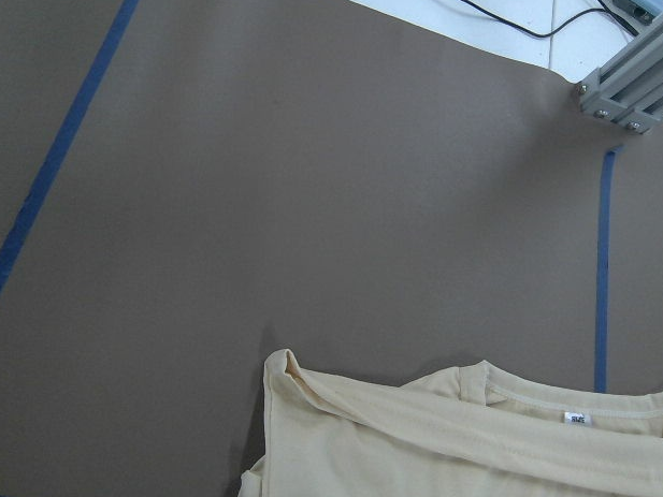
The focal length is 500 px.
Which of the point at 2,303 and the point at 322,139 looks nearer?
the point at 2,303

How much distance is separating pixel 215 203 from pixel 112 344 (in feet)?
0.35

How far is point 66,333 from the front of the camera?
11.20 inches

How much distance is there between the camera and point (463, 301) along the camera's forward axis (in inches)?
13.80

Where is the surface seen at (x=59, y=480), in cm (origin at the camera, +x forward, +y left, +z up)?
(26.1, 14.3, -12.2)

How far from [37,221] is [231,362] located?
0.472 feet

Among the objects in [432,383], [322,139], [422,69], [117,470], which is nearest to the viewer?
[117,470]

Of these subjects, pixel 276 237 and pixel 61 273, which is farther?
pixel 276 237

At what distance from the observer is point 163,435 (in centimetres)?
28.0

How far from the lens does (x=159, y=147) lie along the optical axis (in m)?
0.33

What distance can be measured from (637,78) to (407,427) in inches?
12.63

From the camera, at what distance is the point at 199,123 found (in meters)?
0.34

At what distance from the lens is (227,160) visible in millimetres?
342

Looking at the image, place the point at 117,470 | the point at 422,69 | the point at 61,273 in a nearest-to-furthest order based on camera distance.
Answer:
the point at 117,470
the point at 61,273
the point at 422,69

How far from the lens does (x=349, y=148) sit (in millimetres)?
368

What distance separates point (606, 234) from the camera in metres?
0.40

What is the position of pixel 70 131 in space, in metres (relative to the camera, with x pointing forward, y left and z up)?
(0.322, 0.168, 0.075)

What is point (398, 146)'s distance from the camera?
1.239ft

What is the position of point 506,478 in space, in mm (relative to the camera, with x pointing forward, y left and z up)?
(317, -112, -147)

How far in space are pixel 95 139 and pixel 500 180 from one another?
11.53 inches

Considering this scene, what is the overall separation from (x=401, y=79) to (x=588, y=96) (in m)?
0.16

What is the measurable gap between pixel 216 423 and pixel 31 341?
112 millimetres

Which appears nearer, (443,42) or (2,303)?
(2,303)
